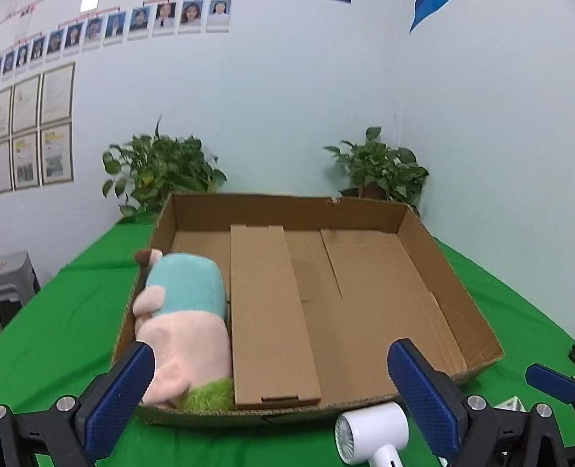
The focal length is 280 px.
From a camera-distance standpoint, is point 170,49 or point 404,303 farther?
point 170,49

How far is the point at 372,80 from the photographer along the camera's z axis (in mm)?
1264

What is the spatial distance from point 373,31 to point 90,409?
1.666 m

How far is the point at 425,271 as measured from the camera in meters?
0.500

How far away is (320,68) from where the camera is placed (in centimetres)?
121.6

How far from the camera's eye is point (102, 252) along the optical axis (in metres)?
0.651

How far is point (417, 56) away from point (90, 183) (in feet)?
6.024

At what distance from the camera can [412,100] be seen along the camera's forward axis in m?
1.245

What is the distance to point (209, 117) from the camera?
1.226 metres

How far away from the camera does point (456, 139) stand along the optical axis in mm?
973

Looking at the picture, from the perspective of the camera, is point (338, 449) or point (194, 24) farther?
point (194, 24)

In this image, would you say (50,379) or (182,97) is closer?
(50,379)

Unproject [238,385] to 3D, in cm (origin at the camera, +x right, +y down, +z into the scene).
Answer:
(-4.5, 14.4, 23.6)

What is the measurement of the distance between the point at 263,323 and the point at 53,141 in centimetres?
164.0

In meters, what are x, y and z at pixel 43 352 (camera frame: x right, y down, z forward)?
(-0.354, 0.169, 0.266)

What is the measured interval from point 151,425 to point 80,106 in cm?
155.9

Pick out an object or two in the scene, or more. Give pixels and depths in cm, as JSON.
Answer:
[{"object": "shallow cardboard tray", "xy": [432, 266], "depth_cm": 49.0}, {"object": "long cardboard box", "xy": [269, 318], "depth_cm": 30.7}, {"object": "white hair dryer", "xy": [379, 451], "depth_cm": 19.7}]

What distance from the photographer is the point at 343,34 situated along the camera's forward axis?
116.2cm
